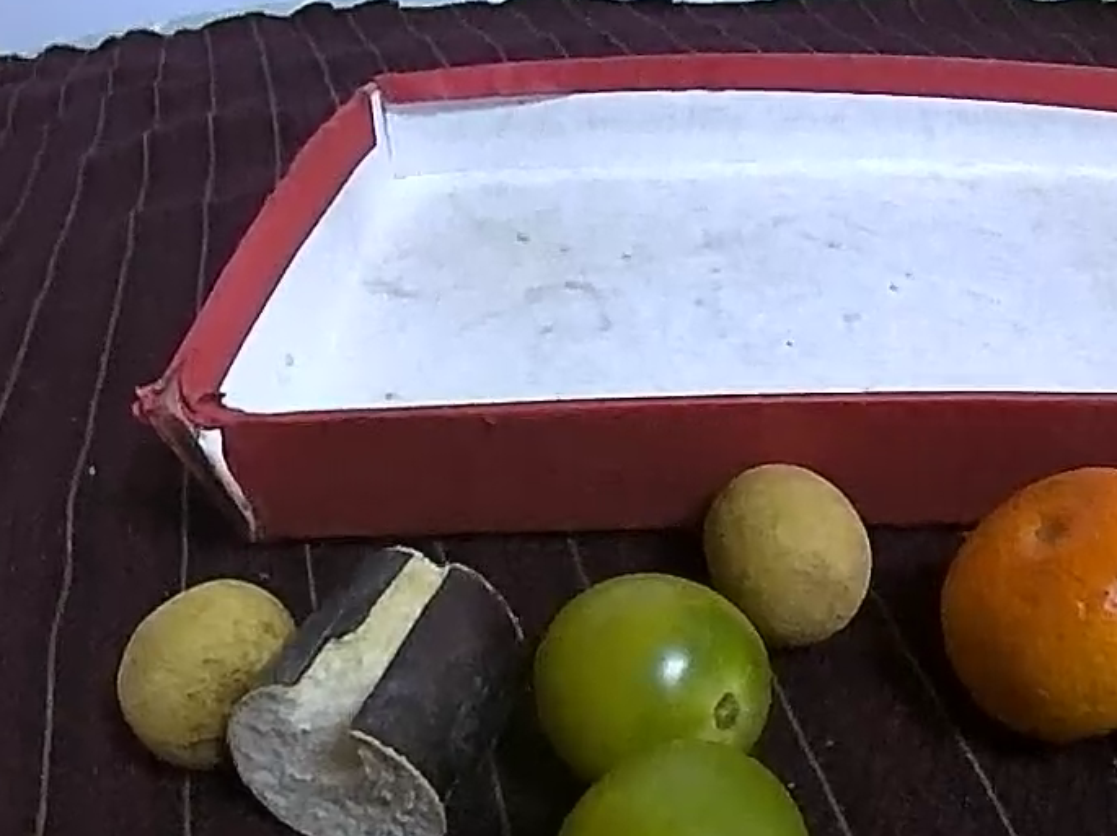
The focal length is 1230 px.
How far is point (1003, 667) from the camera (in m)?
0.166
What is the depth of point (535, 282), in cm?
30.4
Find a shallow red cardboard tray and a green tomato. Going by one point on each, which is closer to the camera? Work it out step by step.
Shallow red cardboard tray: at (370, 470), depth ≈ 21.3 cm
Green tomato: at (641, 660), depth ≈ 16.3 cm
Comparison: 16.3 < 21.3
Answer: green tomato
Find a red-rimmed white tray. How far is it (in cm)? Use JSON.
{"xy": [524, 292], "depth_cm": 30.1}
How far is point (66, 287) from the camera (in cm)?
34.3
